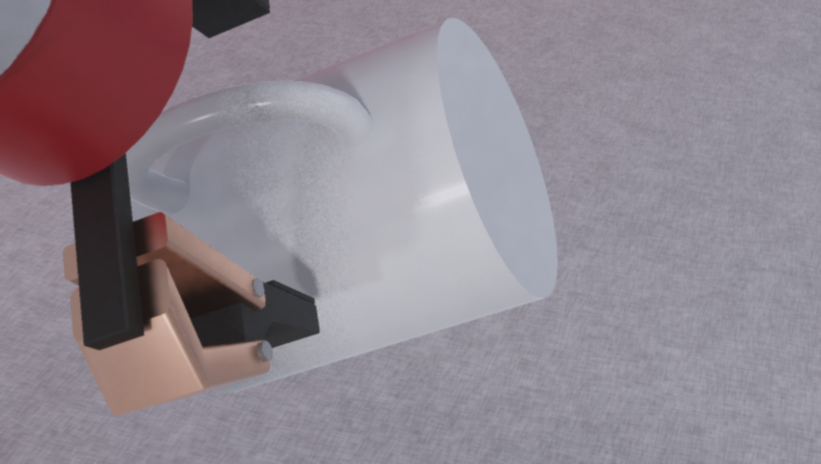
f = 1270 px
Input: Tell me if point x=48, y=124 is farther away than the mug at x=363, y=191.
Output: no
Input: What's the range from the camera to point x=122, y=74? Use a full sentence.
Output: The distance from the camera to point x=122, y=74 is 24.5 cm.
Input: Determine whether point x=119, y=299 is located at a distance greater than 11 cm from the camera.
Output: yes
